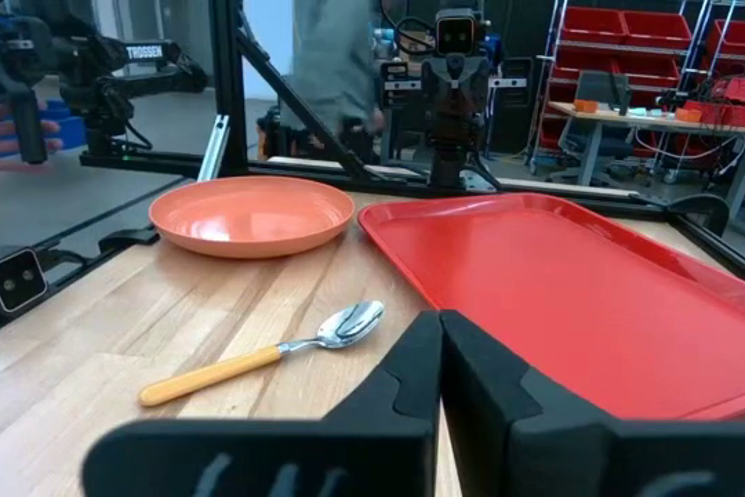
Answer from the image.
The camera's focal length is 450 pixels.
Question: Relative to the orange handle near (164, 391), is the camera's pointing error a leftward one?
Answer: No

Question: Dragging the orange handle to the left in the image: toward the centre or away from the centre?
Answer: Away from the centre

